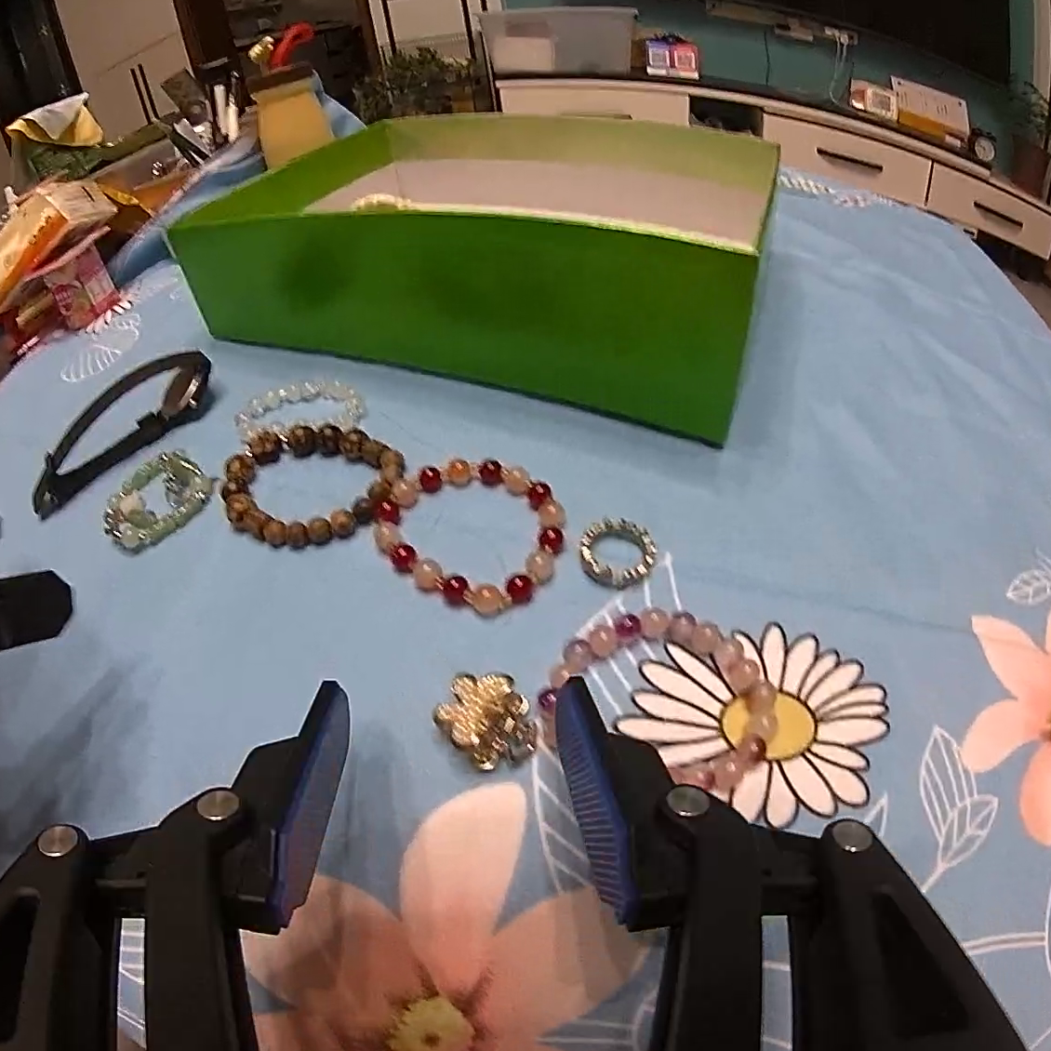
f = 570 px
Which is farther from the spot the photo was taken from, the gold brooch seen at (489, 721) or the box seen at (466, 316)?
the box
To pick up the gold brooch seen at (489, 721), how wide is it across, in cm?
2.7 centimetres
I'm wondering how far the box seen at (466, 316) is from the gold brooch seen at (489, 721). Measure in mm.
143 millimetres
